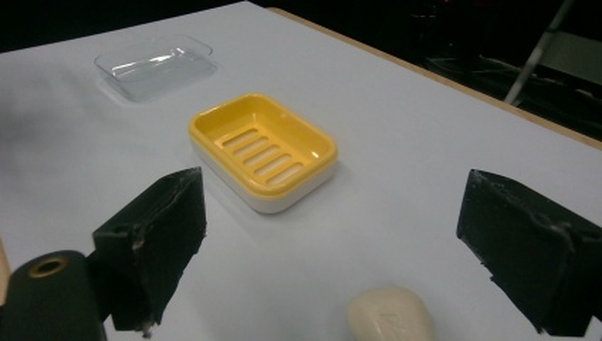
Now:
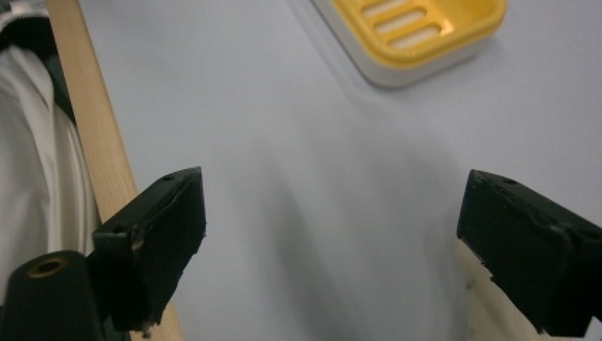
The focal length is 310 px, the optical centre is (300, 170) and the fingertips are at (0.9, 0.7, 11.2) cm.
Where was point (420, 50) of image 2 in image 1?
[290, 180]
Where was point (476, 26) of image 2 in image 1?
[324, 157]
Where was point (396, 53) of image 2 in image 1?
[274, 186]
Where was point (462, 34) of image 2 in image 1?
[316, 164]
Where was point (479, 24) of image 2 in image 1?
[326, 156]
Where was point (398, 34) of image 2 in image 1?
[273, 174]
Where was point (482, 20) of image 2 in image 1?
[324, 154]
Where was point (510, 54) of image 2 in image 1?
[355, 172]
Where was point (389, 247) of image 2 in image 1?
out of view
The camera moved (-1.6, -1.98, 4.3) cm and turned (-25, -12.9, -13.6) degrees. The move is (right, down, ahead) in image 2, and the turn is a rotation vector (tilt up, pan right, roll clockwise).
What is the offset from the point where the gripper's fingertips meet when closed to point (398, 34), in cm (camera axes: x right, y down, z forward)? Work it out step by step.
Match in image 1: (273, 174)
Lens distortion: small
Without the rotation = (273, 174) rotated by (25, 12.9, 13.6) degrees = (362, 32)
Disparity in x = 362 - 398 = -36 px
Pixels from centre = 362 - 300 = 62 px
Depth = (focal length * move right - pixels from centre * move ahead) / disparity = (310 * (-1.6) - 62 * 4.3) / (-36) = (-496 - 266.6) / (-36) = -762.6 / (-36) = 21.2 cm
Right of the camera = (x - centre x) * depth / focal length = (398 - 300) * 21.2 / 310 = 6.7 cm
Down from the camera = (y - centre y) * depth / focal length = (34 - 170) * 21.2 / 310 = -9.3 cm
Offset = (right, down, depth) - fingertips = (6.7, -9.3, 21.2) - (0.9, 0.7, 11.2) = (5.8, -10.0, 10.0) cm
Between the fingers? no
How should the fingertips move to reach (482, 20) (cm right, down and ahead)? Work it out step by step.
Match in image 1: (324, 154)
Lens distortion: small
Without the rotation = (324, 154) rotated by (25, 12.9, 13.6) degrees = (427, 19)
Disparity in x = 427 - 482 = -55 px
Pixels from centre = 427 - 300 = 127 px
Depth = (focal length * move right - pixels from centre * move ahead) / disparity = (310 * (-1.6) - 127 * 4.3) / (-55) = (-496 - 546.1) / (-55) = -1042.1 / (-55) = 18.9 cm
Right of the camera = (x - centre x) * depth / focal length = (482 - 300) * 18.9 / 310 = 11.1 cm
Down from the camera = (y - centre y) * depth / focal length = (20 - 170) * 18.9 / 310 = -9.1 cm
Offset = (right, down, depth) - fingertips = (11.1, -9.1, 18.9) - (0.9, 0.7, 11.2) = (10.2, -9.8, 7.7) cm
Between the fingers? no
